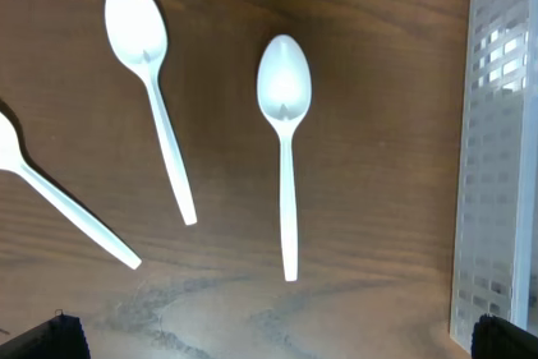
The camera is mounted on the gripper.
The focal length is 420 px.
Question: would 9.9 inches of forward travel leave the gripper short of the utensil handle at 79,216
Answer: no

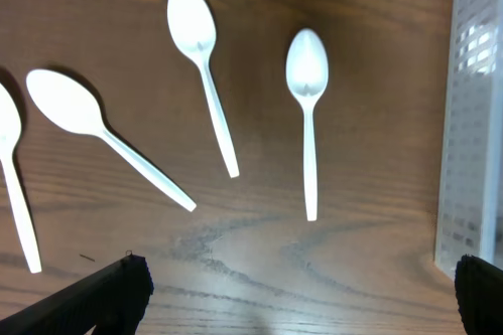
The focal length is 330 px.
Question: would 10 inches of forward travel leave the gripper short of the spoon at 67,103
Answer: no

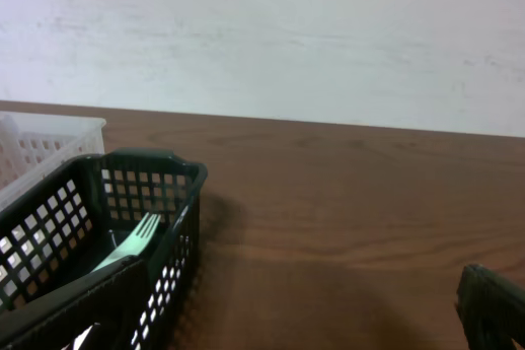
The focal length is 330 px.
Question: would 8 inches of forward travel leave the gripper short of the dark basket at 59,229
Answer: no

